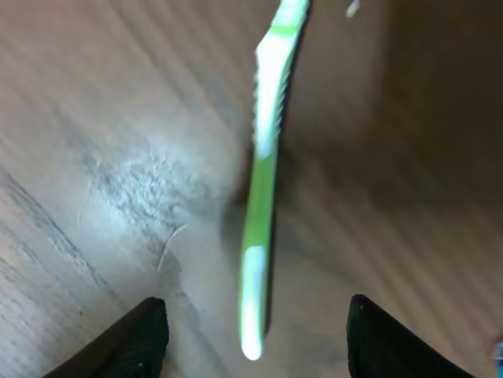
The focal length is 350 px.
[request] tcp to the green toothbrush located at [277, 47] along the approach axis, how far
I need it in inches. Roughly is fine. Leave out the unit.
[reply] 2
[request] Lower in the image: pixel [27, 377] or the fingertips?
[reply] pixel [27, 377]
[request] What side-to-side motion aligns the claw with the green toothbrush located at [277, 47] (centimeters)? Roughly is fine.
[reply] right by 1
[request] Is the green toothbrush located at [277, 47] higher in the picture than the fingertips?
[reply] yes
